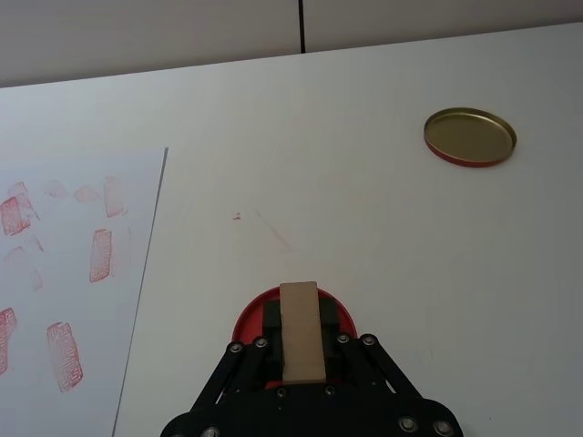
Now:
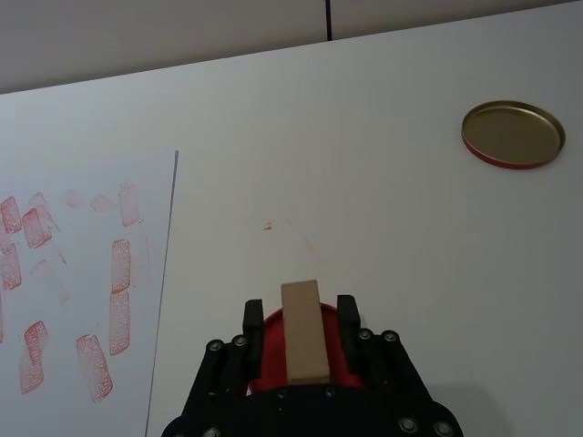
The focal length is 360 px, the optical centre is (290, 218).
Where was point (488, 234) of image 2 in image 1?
[446, 222]
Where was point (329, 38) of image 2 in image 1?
[302, 51]
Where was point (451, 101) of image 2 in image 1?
[413, 105]
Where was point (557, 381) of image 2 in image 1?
[508, 354]
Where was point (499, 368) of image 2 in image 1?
[455, 343]
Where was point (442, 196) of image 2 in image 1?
[403, 188]
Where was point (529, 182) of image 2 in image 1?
[483, 177]
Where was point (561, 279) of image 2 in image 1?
[512, 262]
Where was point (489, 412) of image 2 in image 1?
[445, 385]
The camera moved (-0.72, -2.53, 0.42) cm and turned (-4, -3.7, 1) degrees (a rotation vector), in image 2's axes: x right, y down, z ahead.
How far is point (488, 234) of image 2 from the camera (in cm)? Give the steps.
In image 1: (446, 222)
Lens distortion: small
Corrected for the turn = (446, 222) rotated by (4, 3.7, -1) degrees = (475, 194)
Disparity in y = 194 − 234 = -40 px
Pixels from centre = 194 − 218 = -24 px
Depth = (focal length × move down − pixels from centre × move ahead) / disparity = (360 × (-2.53) − (-24) × 0.42) / (-40) = (-910.8 − (-10.08)) / (-40) = -900.72 / (-40) = 22.5 cm
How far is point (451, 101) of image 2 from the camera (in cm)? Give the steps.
In image 1: (413, 105)
Lens distortion: small
Corrected for the turn = (413, 105) rotated by (4, 3.7, -1) degrees = (441, 71)
Disparity in y = 71 − 101 = -30 px
Pixels from centre = 71 − 218 = -147 px
Depth = (focal length × move down − pixels from centre × move ahead) / disparity = (360 × (-2.53) − (-147) × 0.42) / (-30) = (-910.8 − (-61.74)) / (-30) = -849.06 / (-30) = 28.3 cm
